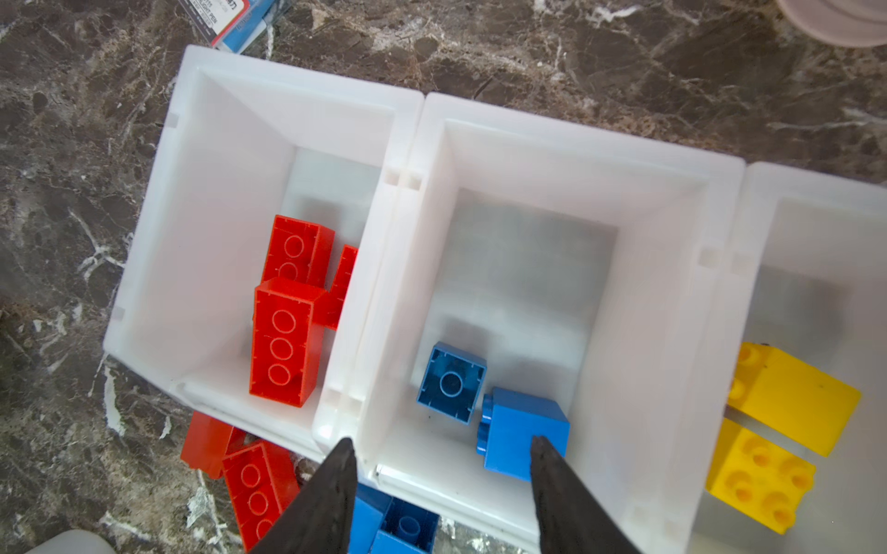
depth of the blue brick located at x=457, y=370: 175 millimeters
required jaw opening for the blue brick located at x=457, y=370: 32 millimeters
measured distance the square yellow plastic brick located at x=796, y=399 to the blue brick located at x=457, y=370: 156 millimeters
